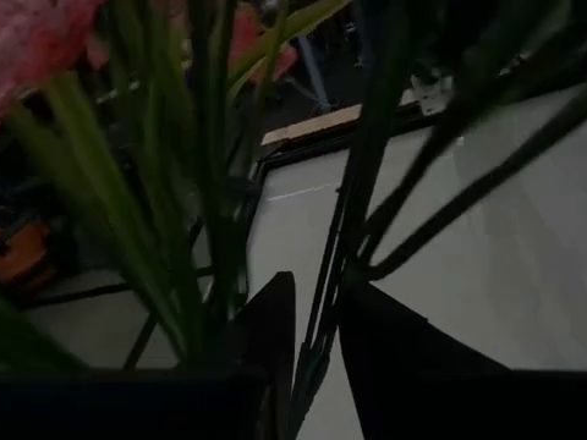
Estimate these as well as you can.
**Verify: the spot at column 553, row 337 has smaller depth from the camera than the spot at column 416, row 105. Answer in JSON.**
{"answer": true}

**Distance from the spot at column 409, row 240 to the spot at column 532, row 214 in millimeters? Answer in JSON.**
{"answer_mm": 128}

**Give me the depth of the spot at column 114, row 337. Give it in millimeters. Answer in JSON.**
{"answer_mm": 1859}

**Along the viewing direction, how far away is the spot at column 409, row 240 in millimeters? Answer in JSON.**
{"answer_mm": 458}

